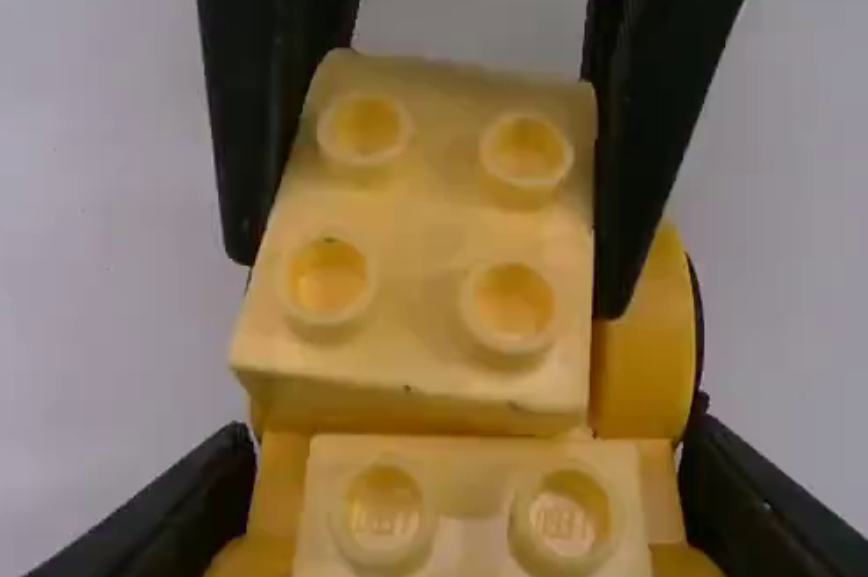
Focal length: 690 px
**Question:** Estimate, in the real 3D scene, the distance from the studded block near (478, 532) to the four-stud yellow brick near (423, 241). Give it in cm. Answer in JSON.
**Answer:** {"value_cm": 2.6}

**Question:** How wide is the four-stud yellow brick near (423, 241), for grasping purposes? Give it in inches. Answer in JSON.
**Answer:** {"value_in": 1.3}

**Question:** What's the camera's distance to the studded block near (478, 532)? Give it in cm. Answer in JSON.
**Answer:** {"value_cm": 5.9}

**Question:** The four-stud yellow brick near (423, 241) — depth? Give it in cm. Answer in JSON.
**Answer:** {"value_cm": 6.7}

